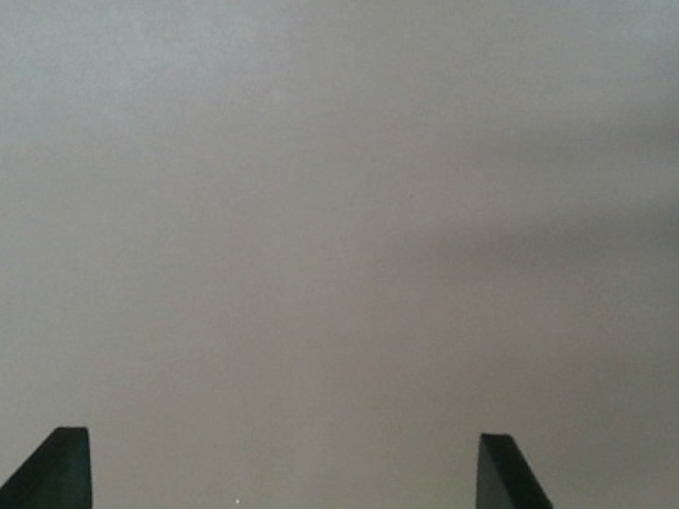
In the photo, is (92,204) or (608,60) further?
(92,204)

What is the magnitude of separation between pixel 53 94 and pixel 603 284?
56.0cm

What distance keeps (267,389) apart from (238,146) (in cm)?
25.0

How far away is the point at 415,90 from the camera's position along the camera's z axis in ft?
1.977

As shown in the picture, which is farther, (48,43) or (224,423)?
(224,423)

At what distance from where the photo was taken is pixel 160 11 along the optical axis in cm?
58.8

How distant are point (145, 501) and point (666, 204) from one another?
2.026 feet

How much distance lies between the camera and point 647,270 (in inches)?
25.30

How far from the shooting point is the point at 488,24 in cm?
58.6

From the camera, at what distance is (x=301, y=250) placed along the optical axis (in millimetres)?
644

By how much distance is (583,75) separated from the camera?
1.958ft

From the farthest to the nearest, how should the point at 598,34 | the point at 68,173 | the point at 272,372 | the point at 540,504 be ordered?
the point at 272,372
the point at 68,173
the point at 598,34
the point at 540,504

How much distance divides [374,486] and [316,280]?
0.235 m

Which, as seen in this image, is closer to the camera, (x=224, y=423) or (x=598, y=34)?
(x=598, y=34)

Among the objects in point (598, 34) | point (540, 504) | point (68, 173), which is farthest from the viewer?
point (68, 173)

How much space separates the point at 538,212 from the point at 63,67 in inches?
18.52

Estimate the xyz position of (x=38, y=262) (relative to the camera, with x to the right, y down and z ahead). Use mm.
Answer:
(-302, 8, 653)

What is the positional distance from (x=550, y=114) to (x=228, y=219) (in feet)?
1.049

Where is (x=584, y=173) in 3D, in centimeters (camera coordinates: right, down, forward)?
(23.1, -7.6, 62.0)

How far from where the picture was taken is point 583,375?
0.671 meters

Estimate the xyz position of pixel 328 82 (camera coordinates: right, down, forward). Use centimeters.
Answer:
(-1.0, -15.9, 60.2)

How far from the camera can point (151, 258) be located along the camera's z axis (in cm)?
65.0

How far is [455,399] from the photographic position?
681mm
